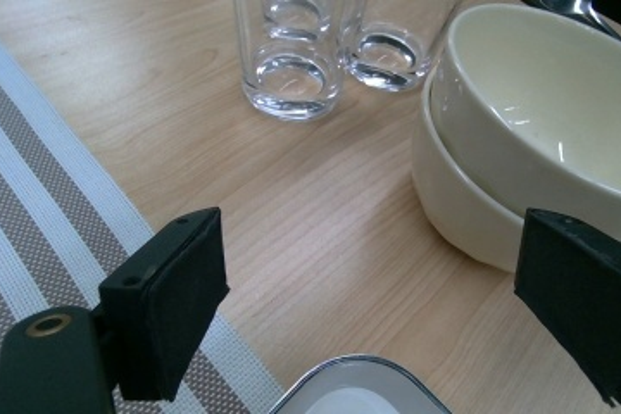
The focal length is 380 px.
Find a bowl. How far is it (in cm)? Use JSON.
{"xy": [482, 228], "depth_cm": 15.1}
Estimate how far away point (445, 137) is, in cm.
14.8
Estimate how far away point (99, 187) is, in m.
0.18
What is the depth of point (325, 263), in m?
0.18
